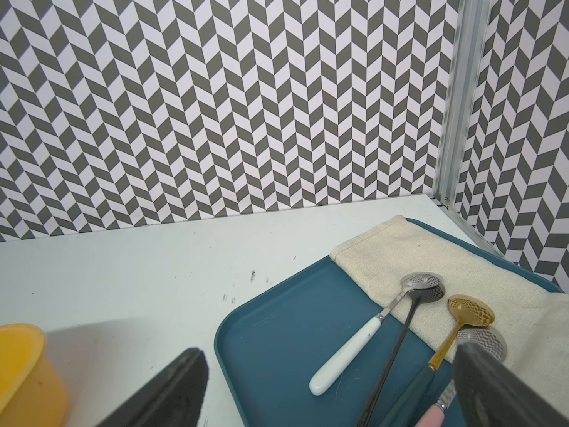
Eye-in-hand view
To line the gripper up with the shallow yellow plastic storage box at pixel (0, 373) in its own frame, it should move 25.5 centimetres to the left and 12.3 centimetres down.
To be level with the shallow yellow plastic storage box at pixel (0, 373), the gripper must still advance 6.8 centimetres.
